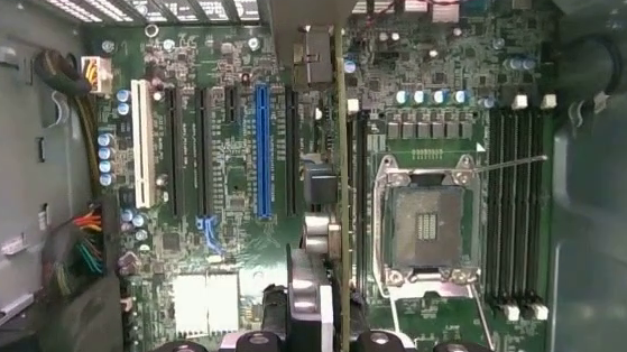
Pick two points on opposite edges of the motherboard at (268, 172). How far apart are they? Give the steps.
Actual size: about 31.5 cm
Endpoints: (101, 168), (549, 180)
Size in the image = sqrt((549 - 101)^2 + (180 - 168)^2) = 448 px
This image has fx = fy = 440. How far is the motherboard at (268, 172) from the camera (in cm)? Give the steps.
Distance from the camera = focal length * actual size / size in the image = 440 * 31.5 / 448 = 30.9 cm
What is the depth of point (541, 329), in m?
0.32
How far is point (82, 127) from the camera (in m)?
0.30
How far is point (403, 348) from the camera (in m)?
0.10
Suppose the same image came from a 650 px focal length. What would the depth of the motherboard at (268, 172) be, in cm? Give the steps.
Distance from the camera = focal length * actual size / size in the image = 650 * 31.5 / 448 = 45.7 cm
